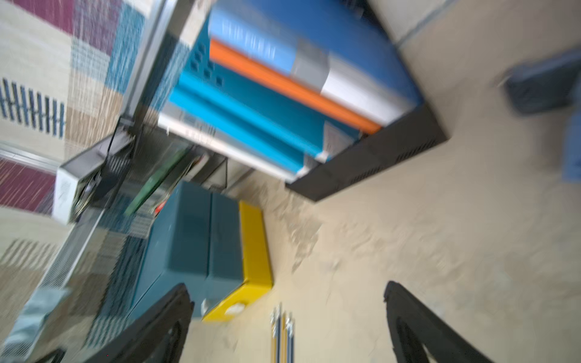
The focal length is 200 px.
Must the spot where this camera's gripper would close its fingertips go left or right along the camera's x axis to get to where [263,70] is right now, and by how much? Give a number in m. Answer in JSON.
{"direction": "left", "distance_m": 0.027}

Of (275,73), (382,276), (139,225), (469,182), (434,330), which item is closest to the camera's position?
(434,330)

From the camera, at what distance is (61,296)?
53.1cm

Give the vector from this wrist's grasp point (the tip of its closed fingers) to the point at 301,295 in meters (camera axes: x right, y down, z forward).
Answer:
(0.028, 0.153, 0.291)

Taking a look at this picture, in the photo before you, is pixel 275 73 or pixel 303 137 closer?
pixel 275 73

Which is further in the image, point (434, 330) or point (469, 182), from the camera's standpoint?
point (469, 182)

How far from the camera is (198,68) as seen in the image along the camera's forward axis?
0.770 ft

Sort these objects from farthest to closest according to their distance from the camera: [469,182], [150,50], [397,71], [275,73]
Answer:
1. [150,50]
2. [397,71]
3. [469,182]
4. [275,73]

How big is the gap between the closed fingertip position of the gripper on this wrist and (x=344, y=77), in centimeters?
22.5

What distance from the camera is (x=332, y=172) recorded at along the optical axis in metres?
0.350

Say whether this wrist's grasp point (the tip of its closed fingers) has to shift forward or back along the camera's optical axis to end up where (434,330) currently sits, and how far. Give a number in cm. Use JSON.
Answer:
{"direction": "back", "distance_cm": 2.8}

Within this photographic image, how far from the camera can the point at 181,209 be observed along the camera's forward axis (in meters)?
0.410

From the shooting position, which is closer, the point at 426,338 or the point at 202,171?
the point at 426,338

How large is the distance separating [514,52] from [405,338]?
385 millimetres

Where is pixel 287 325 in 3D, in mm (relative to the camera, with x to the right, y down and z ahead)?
(2, 256, 383)

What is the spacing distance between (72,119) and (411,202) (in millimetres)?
846

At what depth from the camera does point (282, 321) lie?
396 millimetres

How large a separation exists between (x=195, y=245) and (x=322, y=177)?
0.264 metres

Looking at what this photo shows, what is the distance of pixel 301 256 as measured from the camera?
1.374 feet

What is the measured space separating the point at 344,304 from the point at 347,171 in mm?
199

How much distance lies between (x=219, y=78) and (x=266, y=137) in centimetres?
9.7

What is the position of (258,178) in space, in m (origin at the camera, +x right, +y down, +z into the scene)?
(-0.094, -0.005, 0.677)

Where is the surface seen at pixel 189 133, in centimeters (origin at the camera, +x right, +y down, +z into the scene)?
(-14.4, -6.4, 30.4)

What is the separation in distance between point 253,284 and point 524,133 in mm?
461

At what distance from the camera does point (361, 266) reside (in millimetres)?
322

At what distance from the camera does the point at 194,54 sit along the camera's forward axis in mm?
235

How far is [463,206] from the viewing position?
0.835 feet
